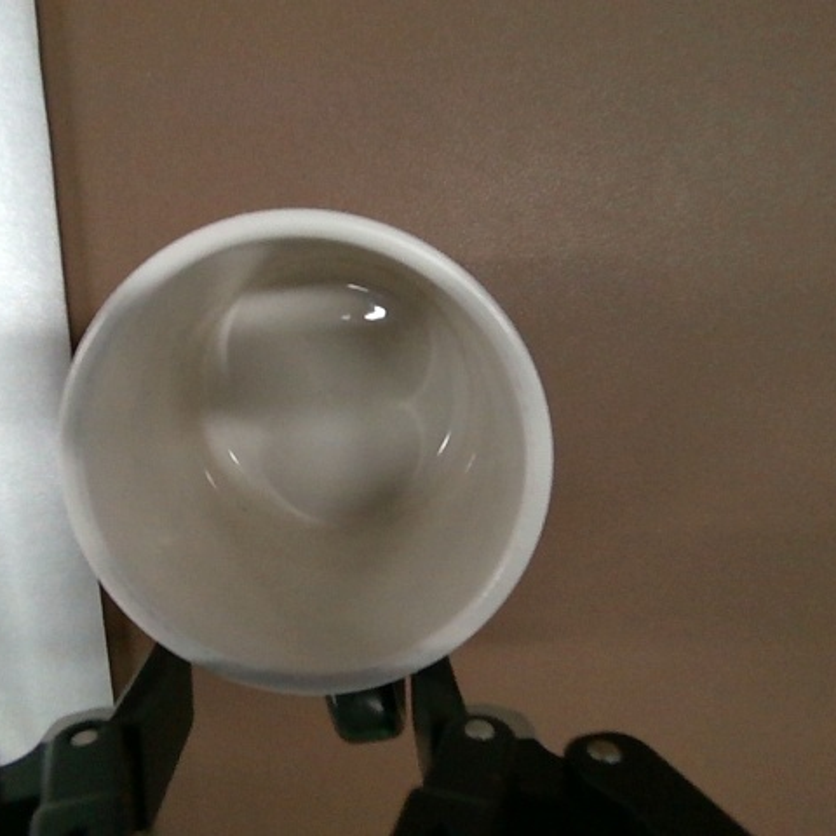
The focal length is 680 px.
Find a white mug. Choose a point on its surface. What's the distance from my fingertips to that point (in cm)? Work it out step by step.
Where the fingertips would meet: at (299, 666), depth ≈ 16.4 cm
White mug: at (307, 436), depth ≈ 20.4 cm
Ahead = object depth - fingertip depth = 20.4 - 16.4 = 4.0 cm
Right of the fingertips ≈ 0.0 cm
Down from the fingertips ≈ -5.5 cm
Distance = sqrt(ahead^2 + right^2 + down^2) = sqrt(4.0^2 + 0.0^2 + (-5.5)^2) = 6.8 cm
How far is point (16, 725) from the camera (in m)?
0.241
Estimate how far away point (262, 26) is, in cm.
19.1
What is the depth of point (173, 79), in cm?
19.6
